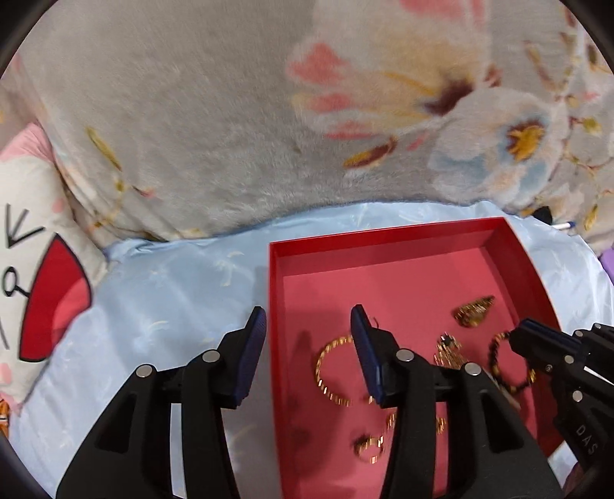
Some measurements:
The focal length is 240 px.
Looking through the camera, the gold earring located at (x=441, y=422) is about 5 inches away.
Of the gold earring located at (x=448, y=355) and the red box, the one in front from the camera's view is the gold earring.
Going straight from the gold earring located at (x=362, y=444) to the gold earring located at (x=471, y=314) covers 6 inches.
